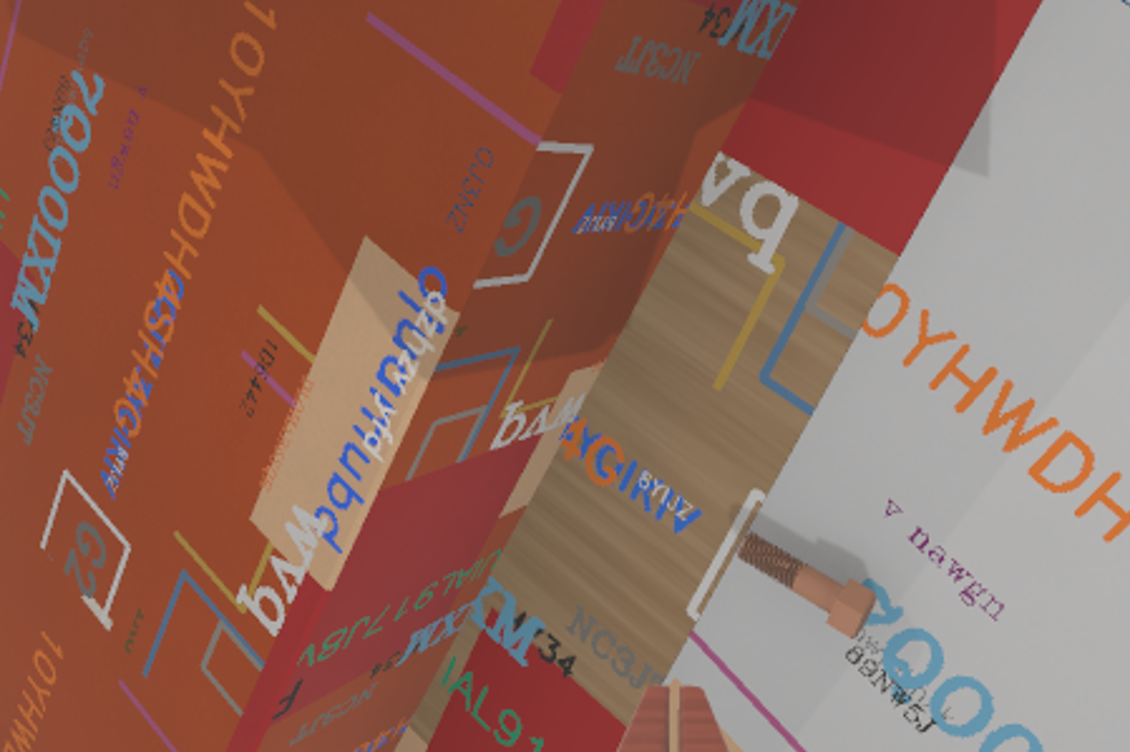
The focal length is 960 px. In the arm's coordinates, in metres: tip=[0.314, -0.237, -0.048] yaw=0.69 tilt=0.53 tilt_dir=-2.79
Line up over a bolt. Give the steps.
Bolt: pixel (811, 584)
Going straight down, the gripper lands at: (832, 563)
Gap right in the picture ≈ -0.001 m
Gap up in the picture ≈ -0.002 m
Picture right, in the arm's axes = (cos(yaw), sin(yaw)) = (cos(0.69), sin(0.69)) = (0.771, 0.637)
Picture up, in the arm's axes = (-sin(yaw), cos(yaw)) = (-0.637, 0.771)
Move = gap right × picture right + gap up × picture up = -0.001 × (0.771, 0.637) + (-0.002) × (-0.637, 0.771) = (0.001, -0.002) m
Goal = tip + move = (0.314, -0.237) + (0.001, -0.002) = (0.315, -0.239) m
Distance to move = √(0.001² + (-0.002)²) = 0.002 m
Already lined up (within 0.02 m)? 0.002 < 0.02, so yes
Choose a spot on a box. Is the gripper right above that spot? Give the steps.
Box: pixel (255, 172)
Going straight down, the gripper lands at: (832, 563)
Gap right in the picture ≈ -0.072 m
Gap up in the picture ≈ 0.061 m
Picture right, in the arm's axes = (cos(yaw), sin(yaw)) = (cos(0.69), sin(0.69)) = (0.771, 0.637)
Picture up, in the arm's axes = (-sin(yaw), cos(yaw)) = (-0.637, 0.771)
Move = gap right × picture right + gap up × picture up = -0.072 × (0.771, 0.637) + 0.061 × (-0.637, 0.771) = (-0.094, 0.001) m
Goal = tip + move = (0.314, -0.237) + (-0.094, 0.001) = (0.220, -0.236) m
Distance to move = √((-0.094)² + 0.001²) = 0.094 m
Lined up (within 0.02 m)? 0.094 ≥ 0.02, so no
